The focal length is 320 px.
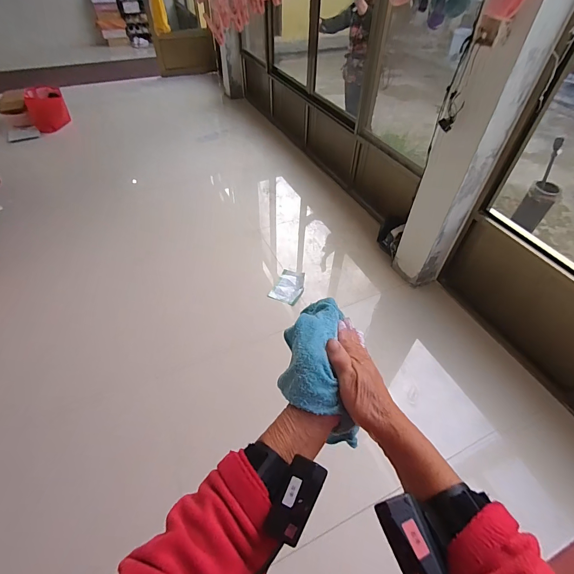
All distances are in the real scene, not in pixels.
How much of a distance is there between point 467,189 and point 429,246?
0.333 meters

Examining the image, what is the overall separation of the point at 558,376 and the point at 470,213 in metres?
0.832

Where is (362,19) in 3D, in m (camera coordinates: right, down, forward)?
(0.531, -1.868, 2.268)

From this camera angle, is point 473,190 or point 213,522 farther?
point 473,190

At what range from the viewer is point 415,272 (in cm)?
182.8

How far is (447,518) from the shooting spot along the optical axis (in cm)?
28.5

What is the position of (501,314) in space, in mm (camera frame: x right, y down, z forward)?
(1127, 143, 1706)

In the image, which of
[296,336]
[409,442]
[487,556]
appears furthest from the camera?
[296,336]

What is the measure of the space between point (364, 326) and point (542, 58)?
1.763 m

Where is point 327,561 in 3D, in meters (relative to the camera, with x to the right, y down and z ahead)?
(0.172, 1.172, 1.387)

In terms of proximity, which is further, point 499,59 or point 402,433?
point 499,59

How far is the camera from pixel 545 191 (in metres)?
1.934

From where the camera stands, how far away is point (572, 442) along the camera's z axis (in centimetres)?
152.1

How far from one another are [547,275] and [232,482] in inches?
63.22

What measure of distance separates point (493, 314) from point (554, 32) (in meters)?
1.237

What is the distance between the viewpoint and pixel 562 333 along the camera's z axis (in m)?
1.403

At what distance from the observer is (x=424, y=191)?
1.591 meters

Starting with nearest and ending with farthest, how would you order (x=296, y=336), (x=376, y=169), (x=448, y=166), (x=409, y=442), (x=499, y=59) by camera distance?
(x=409, y=442)
(x=296, y=336)
(x=499, y=59)
(x=448, y=166)
(x=376, y=169)

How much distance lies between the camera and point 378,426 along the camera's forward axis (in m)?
0.334

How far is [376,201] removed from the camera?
8.110 ft

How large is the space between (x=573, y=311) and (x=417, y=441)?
145.4 centimetres

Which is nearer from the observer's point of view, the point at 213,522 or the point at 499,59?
the point at 213,522

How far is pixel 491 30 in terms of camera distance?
1050mm
